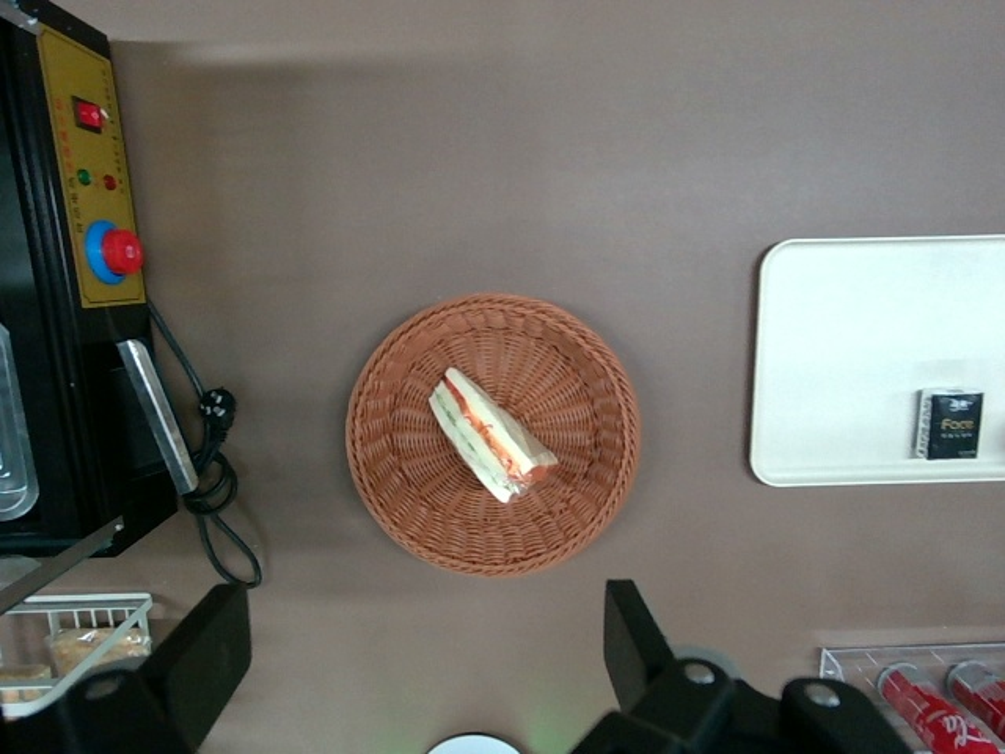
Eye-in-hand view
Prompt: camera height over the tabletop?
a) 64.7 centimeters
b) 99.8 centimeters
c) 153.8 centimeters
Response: a

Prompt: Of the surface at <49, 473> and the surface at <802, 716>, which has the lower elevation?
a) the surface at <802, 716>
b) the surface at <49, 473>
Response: b

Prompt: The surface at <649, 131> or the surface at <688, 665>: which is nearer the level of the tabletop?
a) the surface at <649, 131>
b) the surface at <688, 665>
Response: a

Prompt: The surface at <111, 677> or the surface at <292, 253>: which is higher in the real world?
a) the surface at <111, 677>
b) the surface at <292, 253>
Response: a

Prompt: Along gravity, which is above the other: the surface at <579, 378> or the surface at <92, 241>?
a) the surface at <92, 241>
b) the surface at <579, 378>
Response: a

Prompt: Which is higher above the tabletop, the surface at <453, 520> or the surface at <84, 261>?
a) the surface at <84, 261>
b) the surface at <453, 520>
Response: a

